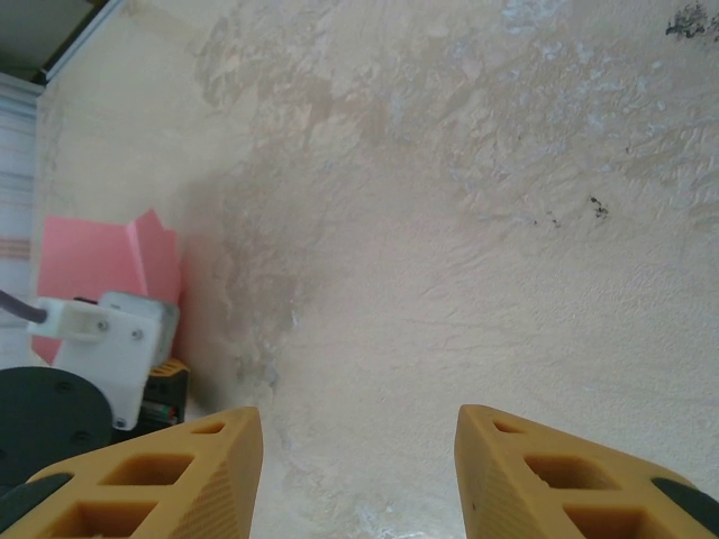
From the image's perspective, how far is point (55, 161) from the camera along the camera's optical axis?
0.61 m

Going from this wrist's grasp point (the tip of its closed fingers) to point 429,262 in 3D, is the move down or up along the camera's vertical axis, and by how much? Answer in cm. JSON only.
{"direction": "up", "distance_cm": 3.6}

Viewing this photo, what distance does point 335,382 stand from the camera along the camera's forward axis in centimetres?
25.9

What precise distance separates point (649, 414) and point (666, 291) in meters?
0.05

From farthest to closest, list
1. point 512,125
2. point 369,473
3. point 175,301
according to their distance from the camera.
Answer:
point 175,301, point 369,473, point 512,125

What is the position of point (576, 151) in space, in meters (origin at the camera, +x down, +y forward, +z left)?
(-0.048, 0.184, -0.092)

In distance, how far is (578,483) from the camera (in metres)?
0.07

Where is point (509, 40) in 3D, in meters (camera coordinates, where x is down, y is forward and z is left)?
(-0.105, 0.205, -0.071)

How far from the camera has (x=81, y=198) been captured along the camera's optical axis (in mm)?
536

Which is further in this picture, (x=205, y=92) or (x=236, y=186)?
(x=205, y=92)

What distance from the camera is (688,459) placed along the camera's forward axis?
154 millimetres

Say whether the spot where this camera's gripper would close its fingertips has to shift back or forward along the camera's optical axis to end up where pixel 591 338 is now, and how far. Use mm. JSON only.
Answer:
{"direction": "forward", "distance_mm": 82}

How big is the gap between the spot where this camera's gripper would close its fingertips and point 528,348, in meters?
0.12

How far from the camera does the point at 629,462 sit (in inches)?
2.66

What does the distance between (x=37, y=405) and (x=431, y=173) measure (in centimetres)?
20.3

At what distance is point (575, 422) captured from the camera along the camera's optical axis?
17.7cm

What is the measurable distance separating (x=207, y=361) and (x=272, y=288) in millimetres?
94

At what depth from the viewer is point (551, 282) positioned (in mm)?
187

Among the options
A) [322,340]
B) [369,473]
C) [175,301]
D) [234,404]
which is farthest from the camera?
[175,301]

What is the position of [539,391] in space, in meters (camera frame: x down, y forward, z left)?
(0.053, 0.187, -0.078)

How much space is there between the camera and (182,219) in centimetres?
38.1

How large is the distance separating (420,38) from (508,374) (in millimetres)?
178

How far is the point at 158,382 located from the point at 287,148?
0.586 feet

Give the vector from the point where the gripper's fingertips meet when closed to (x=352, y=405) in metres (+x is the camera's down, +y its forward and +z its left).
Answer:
(0.045, 0.156, 0.003)

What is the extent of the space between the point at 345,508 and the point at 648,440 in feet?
0.53

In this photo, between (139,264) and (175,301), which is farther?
(175,301)

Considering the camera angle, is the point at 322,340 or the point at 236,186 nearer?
the point at 322,340
